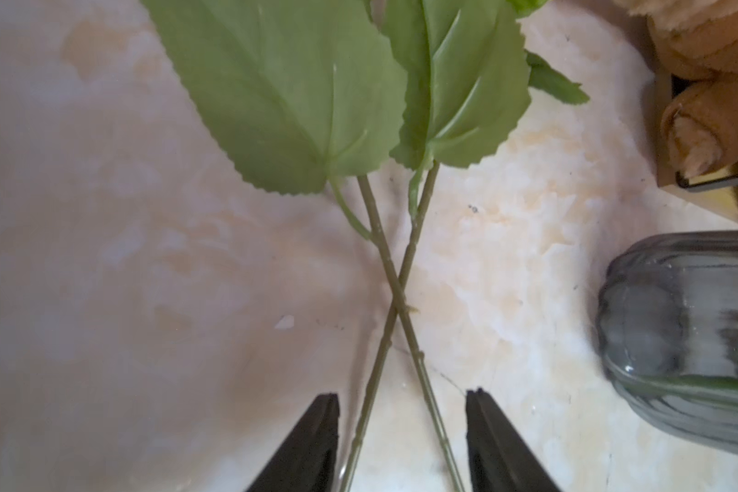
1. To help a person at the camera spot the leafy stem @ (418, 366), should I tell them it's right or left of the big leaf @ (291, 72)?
right
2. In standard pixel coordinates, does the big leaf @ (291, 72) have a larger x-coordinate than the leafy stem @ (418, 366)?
no
